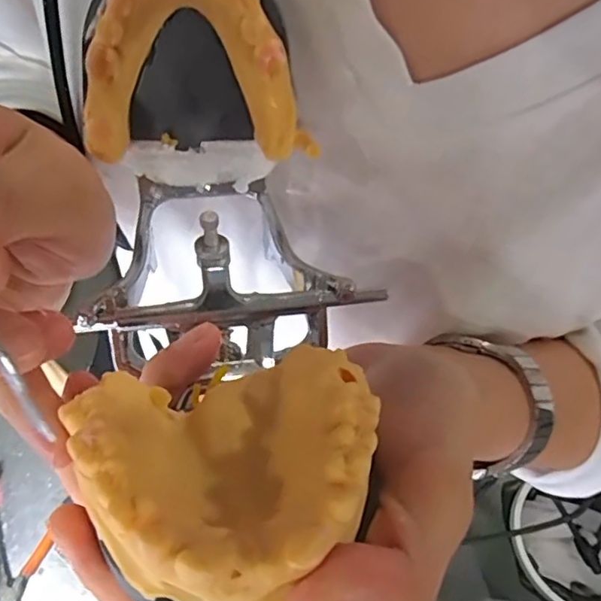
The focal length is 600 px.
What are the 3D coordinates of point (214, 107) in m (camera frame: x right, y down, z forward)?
(-0.031, -0.069, 0.216)

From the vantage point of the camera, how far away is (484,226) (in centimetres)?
21.7

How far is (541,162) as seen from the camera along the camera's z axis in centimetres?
20.5

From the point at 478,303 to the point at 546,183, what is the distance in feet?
0.159

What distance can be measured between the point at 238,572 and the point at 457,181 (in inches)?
6.07

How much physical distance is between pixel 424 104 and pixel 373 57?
0.023 metres

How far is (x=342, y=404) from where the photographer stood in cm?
13.4

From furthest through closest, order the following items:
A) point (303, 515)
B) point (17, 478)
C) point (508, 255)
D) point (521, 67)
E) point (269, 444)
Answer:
point (17, 478)
point (508, 255)
point (521, 67)
point (269, 444)
point (303, 515)

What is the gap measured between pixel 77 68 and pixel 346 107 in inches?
4.66

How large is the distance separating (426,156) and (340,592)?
0.151m

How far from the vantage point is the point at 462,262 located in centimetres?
22.3

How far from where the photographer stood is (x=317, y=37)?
0.694 ft

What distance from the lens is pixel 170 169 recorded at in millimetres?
227

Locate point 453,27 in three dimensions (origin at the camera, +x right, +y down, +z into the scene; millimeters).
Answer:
(47, -85, 195)

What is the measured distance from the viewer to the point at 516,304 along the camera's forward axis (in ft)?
0.770

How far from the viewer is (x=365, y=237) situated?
0.780ft

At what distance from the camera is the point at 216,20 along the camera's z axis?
194 millimetres

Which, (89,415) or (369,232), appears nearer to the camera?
(89,415)

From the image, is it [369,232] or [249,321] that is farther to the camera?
[369,232]

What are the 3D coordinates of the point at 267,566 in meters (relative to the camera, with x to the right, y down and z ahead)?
(-0.006, 0.051, 0.111)

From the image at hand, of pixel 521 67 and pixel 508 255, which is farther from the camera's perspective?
pixel 508 255

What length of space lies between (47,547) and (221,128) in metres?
0.475

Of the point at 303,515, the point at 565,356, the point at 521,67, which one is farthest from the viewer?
the point at 565,356
